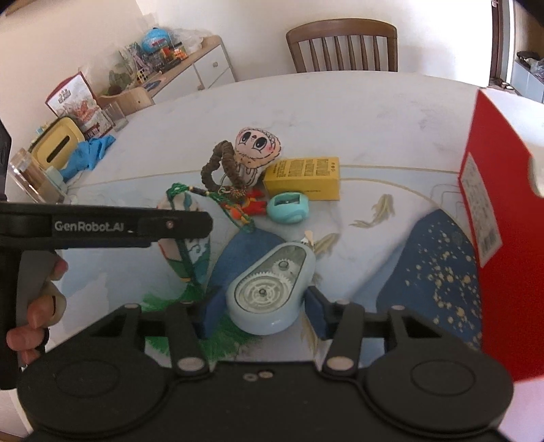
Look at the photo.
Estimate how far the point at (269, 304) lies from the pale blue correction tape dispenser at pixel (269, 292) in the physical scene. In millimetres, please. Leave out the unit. 9
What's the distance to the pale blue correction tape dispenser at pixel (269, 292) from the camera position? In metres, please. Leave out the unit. 0.136
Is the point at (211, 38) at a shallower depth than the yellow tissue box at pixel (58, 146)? no
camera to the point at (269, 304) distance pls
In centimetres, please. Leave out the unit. 12.9
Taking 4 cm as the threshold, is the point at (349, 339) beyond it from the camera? yes
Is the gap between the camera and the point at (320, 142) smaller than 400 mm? yes
